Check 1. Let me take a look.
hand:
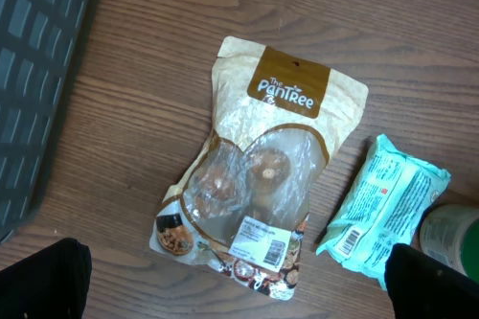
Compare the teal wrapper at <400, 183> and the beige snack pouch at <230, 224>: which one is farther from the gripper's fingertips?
The teal wrapper.
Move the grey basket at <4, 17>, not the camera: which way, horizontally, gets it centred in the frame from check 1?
Right.
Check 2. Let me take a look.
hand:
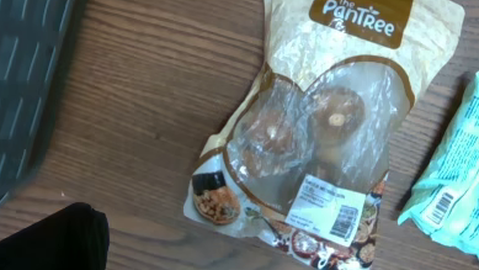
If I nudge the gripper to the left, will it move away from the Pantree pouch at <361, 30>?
Yes.
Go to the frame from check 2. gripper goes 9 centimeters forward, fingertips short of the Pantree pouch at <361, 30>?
Yes.
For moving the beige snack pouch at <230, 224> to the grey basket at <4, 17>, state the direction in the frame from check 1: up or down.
Up.
